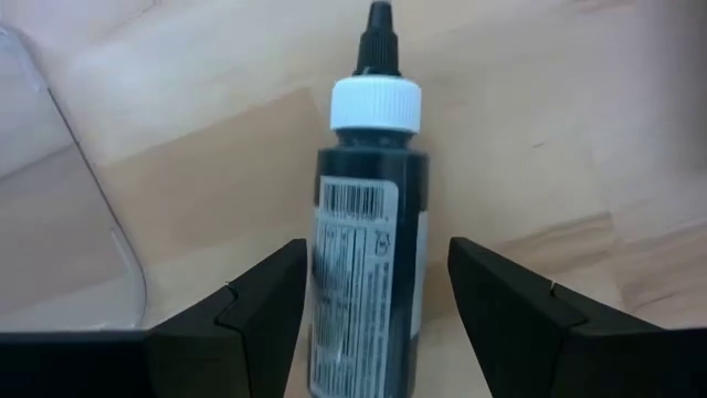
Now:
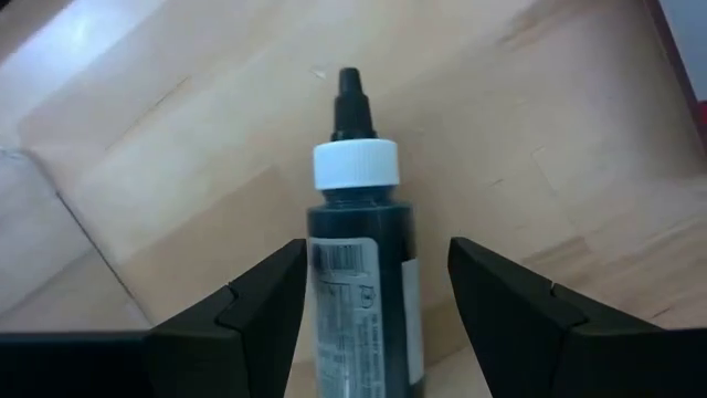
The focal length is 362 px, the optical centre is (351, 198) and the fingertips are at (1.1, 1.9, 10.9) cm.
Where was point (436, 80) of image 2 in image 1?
[489, 30]
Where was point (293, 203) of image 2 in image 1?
[314, 133]
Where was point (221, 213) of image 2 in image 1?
[233, 131]
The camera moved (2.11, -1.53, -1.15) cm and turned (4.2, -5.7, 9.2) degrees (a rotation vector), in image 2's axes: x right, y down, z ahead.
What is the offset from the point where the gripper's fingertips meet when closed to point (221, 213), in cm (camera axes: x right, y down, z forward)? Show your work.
In image 1: (233, 131)
Lens distortion: small
Without the rotation = (233, 131) rotated by (-4.2, 5.7, -9.2) degrees = (266, 176)
Disparity in x = 266 - 221 = 45 px
Pixels from centre = 266 - 351 = -85 px
Depth = (focal length · move right - pixels from centre · move ahead) / disparity = (362 · 2.11 - (-85) · (-1.15)) / 45 = (763.82 - 97.75) / 45 = 666.07 / 45 = 14.8 cm
Right of the camera = (x - centre x) · depth / focal length = (221 - 351) · 14.8 / 362 = -5.3 cm
Down from the camera = (y - centre y) · depth / focal length = (213 - 198) · 14.8 / 362 = 0.6 cm
From the fingertips = (right, down, depth) - fingertips = (-5.3, 0.6, 14.8) - (1.1, 1.9, 10.9) = (-6.4, -1.3, 3.9) cm
Between the fingers? no
